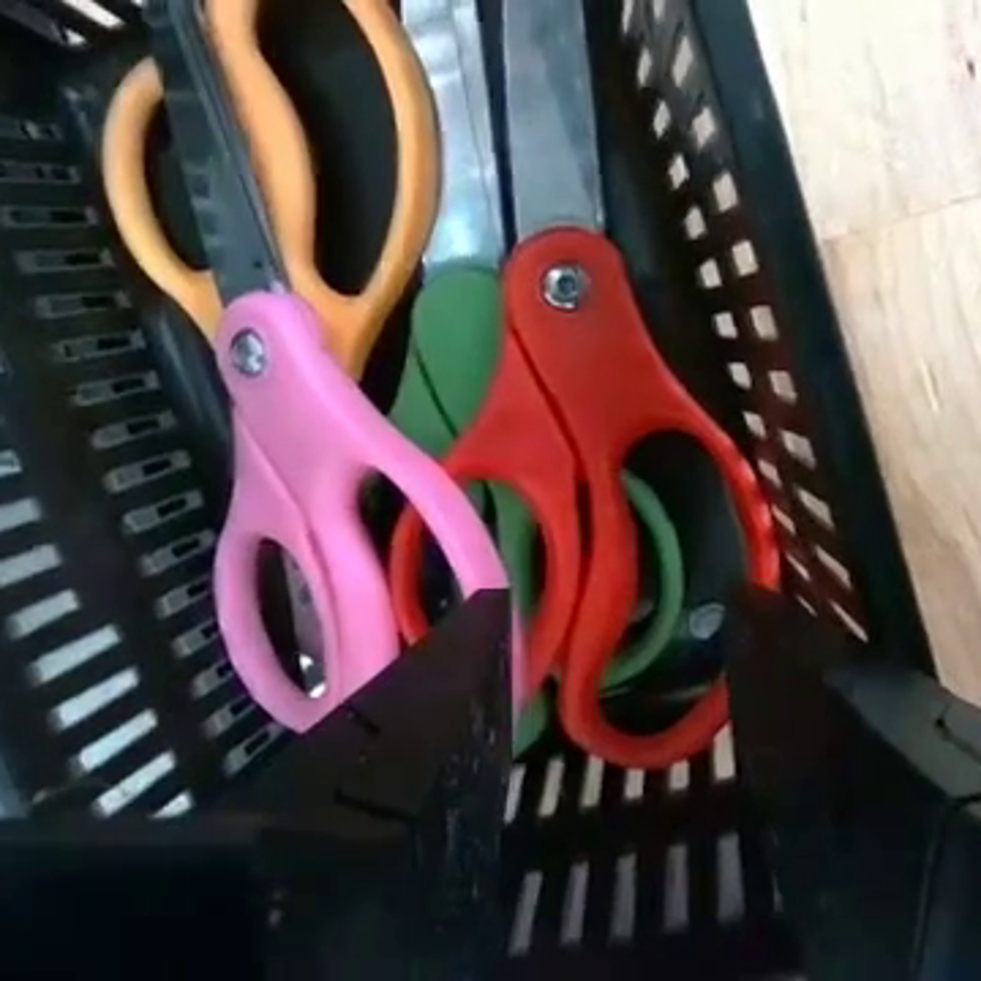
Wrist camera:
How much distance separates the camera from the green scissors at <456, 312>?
Looks like 12.4 cm.
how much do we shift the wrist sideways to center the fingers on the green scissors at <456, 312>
2.4 cm to the left.
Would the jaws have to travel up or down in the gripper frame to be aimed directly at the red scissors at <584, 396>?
For pointing at the red scissors at <584, 396>, the required vertical shift in the tool frame is up.
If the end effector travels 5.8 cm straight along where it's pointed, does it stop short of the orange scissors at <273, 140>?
no
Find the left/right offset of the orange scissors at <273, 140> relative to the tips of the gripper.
It comes to 4.9 cm to the left.
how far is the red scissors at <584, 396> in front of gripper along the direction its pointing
1.9 cm forward.
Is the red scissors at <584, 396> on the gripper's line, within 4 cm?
yes
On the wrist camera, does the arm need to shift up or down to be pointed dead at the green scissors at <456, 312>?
It has to go up to point at the green scissors at <456, 312>.
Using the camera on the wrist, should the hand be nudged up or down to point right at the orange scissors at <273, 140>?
Go up.
